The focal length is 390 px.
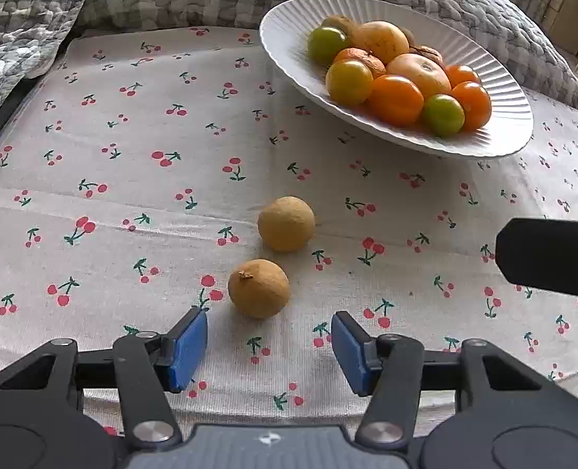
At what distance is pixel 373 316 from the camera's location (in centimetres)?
18.1

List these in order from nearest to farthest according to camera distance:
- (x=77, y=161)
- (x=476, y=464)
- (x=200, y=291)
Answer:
(x=476, y=464), (x=200, y=291), (x=77, y=161)

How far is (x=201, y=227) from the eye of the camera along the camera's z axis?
19.4 cm

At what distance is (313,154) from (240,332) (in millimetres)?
120

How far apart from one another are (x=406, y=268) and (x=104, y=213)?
162 millimetres

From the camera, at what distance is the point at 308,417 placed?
0.15 metres

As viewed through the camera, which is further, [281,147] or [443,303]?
[281,147]

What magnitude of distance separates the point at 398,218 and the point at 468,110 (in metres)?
0.09

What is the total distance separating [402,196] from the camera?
8.99 inches

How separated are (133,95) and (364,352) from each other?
9.10 inches

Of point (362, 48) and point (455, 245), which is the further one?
point (362, 48)

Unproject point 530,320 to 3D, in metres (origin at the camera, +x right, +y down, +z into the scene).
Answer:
(0.141, 0.050, 0.191)

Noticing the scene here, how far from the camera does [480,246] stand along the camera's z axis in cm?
21.6

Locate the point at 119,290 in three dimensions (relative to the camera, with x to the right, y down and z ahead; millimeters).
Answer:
(-78, 26, 167)

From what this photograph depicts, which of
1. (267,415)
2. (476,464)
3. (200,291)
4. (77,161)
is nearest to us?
(476,464)

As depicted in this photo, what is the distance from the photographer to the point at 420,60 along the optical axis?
24.0cm

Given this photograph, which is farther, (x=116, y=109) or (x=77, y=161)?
(x=116, y=109)

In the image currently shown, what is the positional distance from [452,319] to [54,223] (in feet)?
0.70

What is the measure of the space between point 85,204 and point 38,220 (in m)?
0.03

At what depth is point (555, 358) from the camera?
7.01 inches

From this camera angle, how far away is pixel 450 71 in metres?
0.26

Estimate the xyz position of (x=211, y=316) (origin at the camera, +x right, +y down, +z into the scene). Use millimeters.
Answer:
(-34, 36, 168)

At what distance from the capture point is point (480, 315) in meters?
0.19
